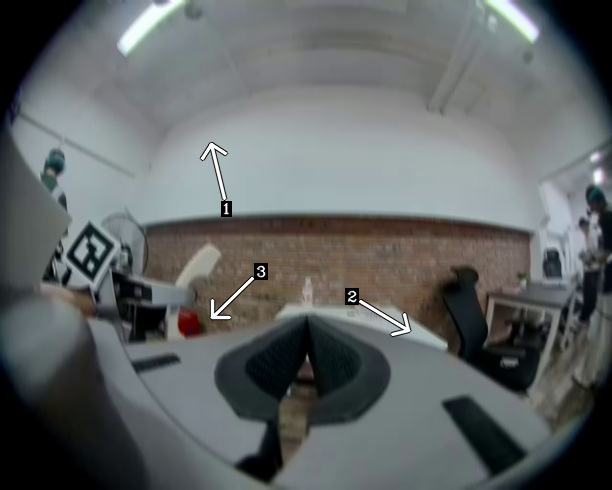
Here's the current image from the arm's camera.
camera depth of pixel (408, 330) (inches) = 22.2
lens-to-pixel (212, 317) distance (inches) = 45.3
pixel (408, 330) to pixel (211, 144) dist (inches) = 85.1
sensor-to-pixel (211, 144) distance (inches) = 45.4
